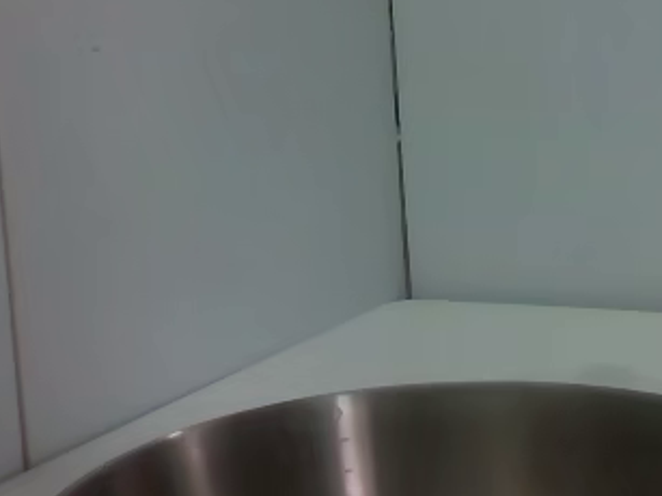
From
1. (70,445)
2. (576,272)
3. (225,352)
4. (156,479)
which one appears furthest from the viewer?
(576,272)

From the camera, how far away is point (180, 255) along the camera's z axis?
2.540ft

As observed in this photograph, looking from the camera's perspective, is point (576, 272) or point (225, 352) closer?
point (225, 352)

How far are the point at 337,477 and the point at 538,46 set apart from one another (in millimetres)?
556

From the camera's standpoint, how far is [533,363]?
31.47 inches

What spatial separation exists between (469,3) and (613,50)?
11.5cm

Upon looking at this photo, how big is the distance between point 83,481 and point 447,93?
2.085 feet

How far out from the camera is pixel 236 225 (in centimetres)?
82.2

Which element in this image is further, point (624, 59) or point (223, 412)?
point (624, 59)

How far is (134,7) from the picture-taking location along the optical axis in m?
0.732

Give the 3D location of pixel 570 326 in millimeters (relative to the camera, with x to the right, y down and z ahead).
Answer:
(161, 53, 885)

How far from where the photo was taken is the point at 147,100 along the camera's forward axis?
2.443 feet

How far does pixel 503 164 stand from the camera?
0.953m

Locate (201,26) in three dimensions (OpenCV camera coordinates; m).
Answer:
(-0.078, -0.133, 0.785)

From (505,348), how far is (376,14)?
278mm

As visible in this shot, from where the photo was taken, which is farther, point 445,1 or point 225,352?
point 445,1

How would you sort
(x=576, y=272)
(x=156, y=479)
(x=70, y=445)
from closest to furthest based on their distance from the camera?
1. (x=156, y=479)
2. (x=70, y=445)
3. (x=576, y=272)

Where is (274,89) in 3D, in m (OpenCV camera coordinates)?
(-0.037, -0.104, 0.852)

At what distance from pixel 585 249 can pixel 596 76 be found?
0.123 meters

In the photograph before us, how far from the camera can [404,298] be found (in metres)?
1.008

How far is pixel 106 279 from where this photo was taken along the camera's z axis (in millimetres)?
722

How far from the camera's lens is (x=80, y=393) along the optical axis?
708 millimetres

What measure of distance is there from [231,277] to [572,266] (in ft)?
0.862
